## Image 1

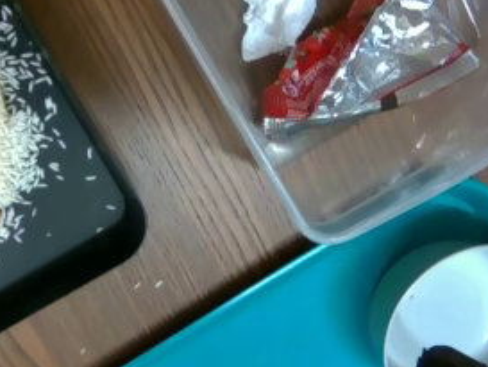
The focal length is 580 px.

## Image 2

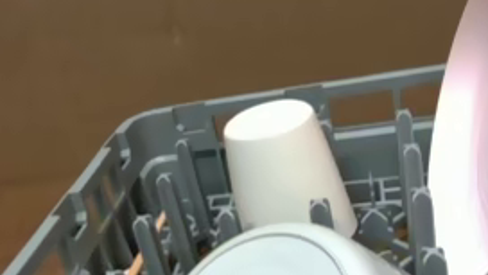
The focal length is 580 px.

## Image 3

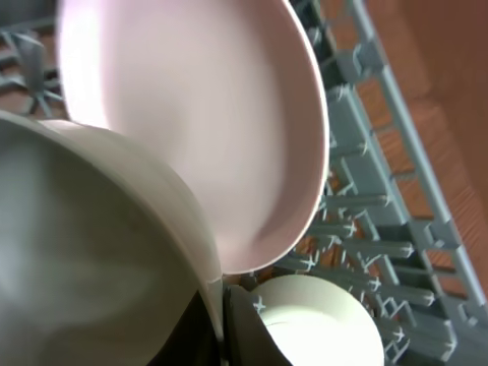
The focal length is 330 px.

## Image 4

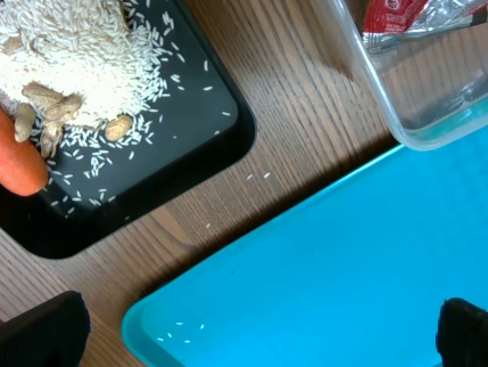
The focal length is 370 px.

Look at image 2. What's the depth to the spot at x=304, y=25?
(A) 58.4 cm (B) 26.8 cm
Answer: A
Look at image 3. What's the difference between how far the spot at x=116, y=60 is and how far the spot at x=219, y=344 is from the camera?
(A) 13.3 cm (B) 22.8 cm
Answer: A
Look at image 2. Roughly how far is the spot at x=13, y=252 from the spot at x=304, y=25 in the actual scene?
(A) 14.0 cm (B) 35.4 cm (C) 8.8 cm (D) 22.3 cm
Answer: B
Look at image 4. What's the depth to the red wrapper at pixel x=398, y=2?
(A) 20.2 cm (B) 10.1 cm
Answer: A
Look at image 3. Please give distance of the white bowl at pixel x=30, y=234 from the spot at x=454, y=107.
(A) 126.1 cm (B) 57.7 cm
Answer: B
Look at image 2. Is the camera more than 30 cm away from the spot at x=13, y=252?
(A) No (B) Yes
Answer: B
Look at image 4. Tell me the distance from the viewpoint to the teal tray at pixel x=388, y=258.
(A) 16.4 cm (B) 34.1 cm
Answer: B
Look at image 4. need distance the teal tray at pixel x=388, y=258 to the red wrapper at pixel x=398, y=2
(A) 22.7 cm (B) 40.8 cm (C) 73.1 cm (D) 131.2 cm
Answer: A
